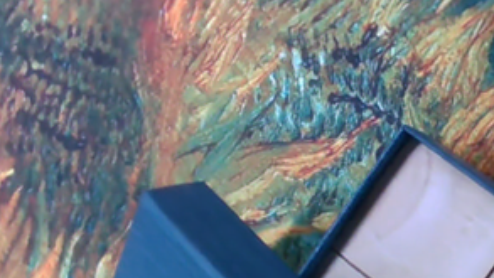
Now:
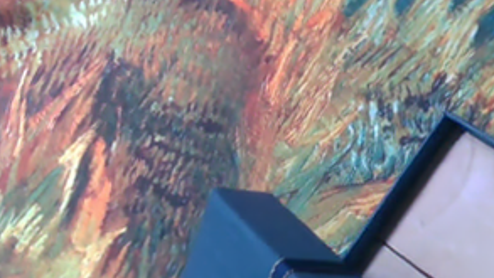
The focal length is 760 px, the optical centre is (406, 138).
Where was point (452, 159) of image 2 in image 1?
[408, 171]
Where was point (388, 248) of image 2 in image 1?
[343, 259]
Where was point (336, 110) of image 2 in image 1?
[253, 55]
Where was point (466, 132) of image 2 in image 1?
[421, 143]
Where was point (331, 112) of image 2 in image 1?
[247, 56]
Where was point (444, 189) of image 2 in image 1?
[398, 202]
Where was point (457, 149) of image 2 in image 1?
[413, 160]
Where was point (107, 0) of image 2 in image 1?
out of view
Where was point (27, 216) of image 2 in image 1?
out of view
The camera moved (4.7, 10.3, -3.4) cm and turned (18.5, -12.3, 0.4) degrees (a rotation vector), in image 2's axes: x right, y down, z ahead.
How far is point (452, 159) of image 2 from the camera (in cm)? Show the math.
Same point in image 1: (408, 171)
Lens distortion: small
Corrected for the turn = (408, 171) rotated by (-18.5, 12.3, -0.4) degrees = (583, 434)
Disparity in y = 434 - 159 = 275 px
Pixels from centre = 434 - 138 = 296 px
Depth = (focal length * move down - pixels from centre * move ahead) / disparity = (760 * 10.3 - 296 * (-3.4)) / 275 = (7828 - (-1006.4)) / 275 = 8834.4 / 275 = 32.1 cm
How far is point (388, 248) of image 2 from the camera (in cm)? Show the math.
Same point in image 1: (343, 259)
Lens distortion: small
Corrected for the turn = (343, 259) rotated by (-18.5, 12.3, -0.4) degrees = (512, 537)
Disparity in y = 537 - 248 = 289 px
Pixels from centre = 537 - 138 = 399 px
Depth = (focal length * move down - pixels from centre * move ahead) / disparity = (760 * 10.3 - 399 * (-3.4)) / 289 = (7828 - (-1356.6)) / 289 = 9184.6 / 289 = 31.8 cm
